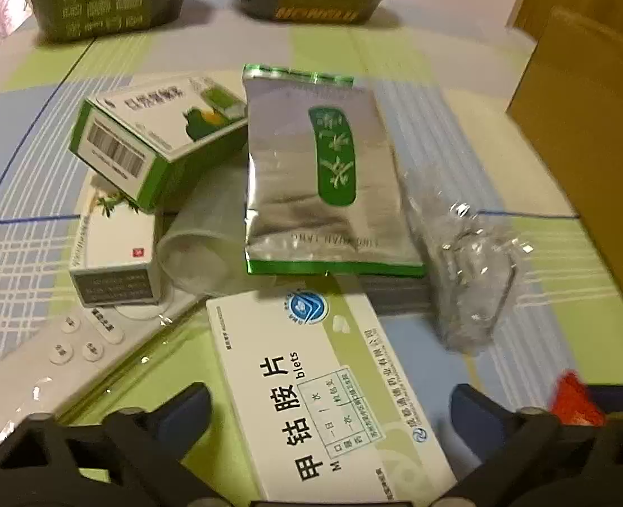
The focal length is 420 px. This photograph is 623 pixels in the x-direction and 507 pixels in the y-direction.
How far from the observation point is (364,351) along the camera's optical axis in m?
0.170

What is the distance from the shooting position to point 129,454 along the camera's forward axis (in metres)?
0.074

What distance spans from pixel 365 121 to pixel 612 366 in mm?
212

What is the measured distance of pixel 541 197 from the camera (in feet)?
0.987

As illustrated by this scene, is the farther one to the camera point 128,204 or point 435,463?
point 128,204

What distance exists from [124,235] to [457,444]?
17.8cm

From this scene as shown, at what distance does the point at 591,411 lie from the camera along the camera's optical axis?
0.168 meters

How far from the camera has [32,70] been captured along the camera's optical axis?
32.5 cm

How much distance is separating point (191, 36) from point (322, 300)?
0.345m

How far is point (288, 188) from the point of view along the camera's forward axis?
174 millimetres

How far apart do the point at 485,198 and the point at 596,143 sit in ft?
0.354

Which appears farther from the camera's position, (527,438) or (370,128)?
(370,128)

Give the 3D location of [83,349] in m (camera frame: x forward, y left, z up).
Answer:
(0.159, 0.099, -0.039)

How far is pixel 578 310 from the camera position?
23.3 cm

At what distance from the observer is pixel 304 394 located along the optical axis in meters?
0.154

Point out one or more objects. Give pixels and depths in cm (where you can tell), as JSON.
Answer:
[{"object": "smaller white box", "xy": [117, 248], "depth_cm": 16.7}, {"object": "checked tablecloth", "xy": [3, 243], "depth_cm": 20.4}, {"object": "clear sleeve", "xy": [66, 355]}, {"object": "white tablet box", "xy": [323, 394], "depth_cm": 15.5}, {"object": "crumpled clear plastic bag", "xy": [470, 265]}]

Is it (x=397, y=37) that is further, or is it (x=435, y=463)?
(x=397, y=37)

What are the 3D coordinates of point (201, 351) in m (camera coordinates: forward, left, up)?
(0.185, 0.051, -0.045)
